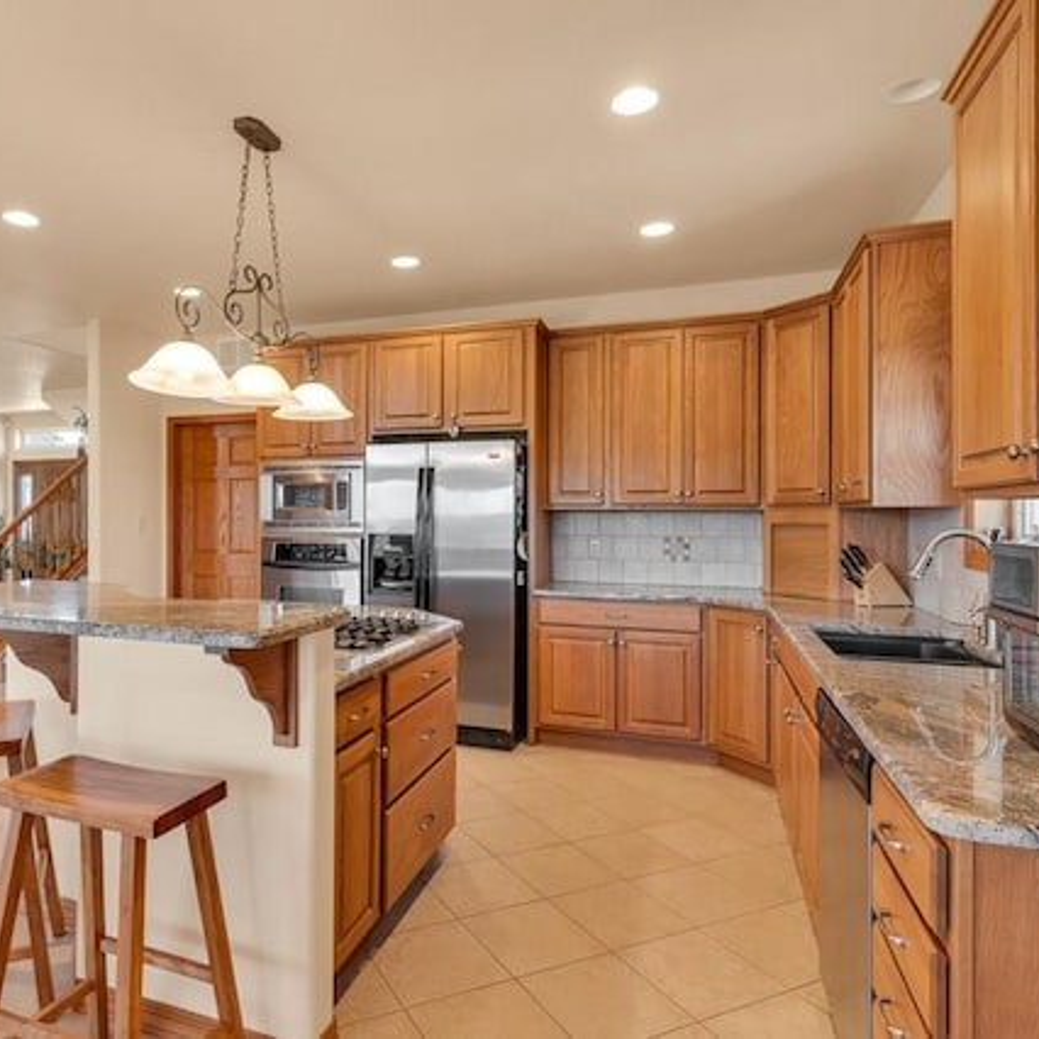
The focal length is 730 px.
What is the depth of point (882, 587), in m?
3.29
